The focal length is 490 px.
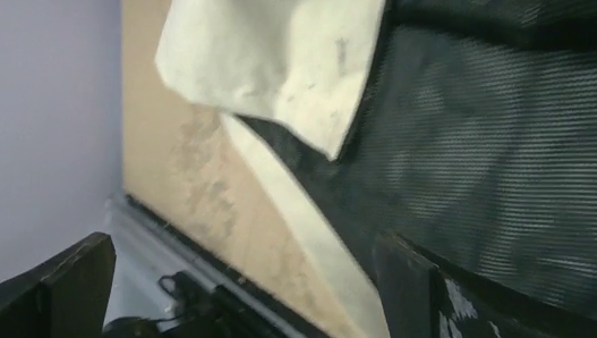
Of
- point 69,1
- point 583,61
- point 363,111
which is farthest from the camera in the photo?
point 69,1

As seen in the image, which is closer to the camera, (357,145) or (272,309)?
(357,145)

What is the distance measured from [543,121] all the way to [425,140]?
6.9 centimetres

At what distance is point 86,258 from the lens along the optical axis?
123 mm

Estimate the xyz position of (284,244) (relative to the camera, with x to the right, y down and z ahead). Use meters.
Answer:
(-0.013, 0.066, 0.432)

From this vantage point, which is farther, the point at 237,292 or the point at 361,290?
the point at 237,292

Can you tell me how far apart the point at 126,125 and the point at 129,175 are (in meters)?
0.068

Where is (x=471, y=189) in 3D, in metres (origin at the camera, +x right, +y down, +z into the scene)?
(0.099, 0.012, 0.295)

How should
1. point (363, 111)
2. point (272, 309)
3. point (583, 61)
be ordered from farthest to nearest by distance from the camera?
point (272, 309) > point (363, 111) > point (583, 61)

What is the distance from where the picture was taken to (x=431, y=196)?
1.039 ft

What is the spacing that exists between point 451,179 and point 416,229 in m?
0.043

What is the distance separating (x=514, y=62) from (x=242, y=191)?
0.898ft

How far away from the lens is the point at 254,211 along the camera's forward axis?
461mm

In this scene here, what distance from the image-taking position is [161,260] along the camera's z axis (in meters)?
0.611

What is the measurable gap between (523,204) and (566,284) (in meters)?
0.044

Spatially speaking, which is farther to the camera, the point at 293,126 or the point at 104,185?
the point at 104,185

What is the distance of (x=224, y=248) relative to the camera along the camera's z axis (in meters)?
0.507

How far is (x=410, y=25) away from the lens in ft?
1.010

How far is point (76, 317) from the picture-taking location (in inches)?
4.58

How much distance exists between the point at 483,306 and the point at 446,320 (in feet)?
0.053

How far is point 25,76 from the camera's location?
1.820 feet

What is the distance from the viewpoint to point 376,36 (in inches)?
12.88

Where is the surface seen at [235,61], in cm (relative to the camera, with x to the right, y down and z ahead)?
(-5.4, -9.0, 40.9)
